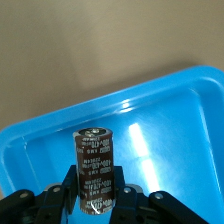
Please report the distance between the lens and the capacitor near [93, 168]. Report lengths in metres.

Around 0.126 metres.

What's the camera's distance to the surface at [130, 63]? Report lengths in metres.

It's 0.207 metres away.

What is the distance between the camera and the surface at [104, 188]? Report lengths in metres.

0.130 metres from the camera.

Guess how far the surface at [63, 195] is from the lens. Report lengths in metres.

Roughly 0.110 metres from the viewpoint.

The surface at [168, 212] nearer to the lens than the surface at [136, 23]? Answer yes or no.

yes

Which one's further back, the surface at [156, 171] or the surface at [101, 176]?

The surface at [156, 171], by depth.

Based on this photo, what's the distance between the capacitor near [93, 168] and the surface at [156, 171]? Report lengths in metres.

About 0.124 metres.

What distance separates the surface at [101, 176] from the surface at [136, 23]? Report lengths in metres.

I'd say 0.167 metres.

